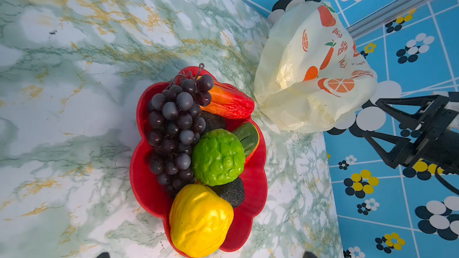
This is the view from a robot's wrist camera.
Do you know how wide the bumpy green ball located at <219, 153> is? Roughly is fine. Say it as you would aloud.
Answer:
Six centimetres.
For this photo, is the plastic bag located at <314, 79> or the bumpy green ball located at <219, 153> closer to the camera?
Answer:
The bumpy green ball.
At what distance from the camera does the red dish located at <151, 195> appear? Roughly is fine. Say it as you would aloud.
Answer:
Twenty-three centimetres.
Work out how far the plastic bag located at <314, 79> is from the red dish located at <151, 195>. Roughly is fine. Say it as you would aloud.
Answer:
Thirty-eight centimetres.
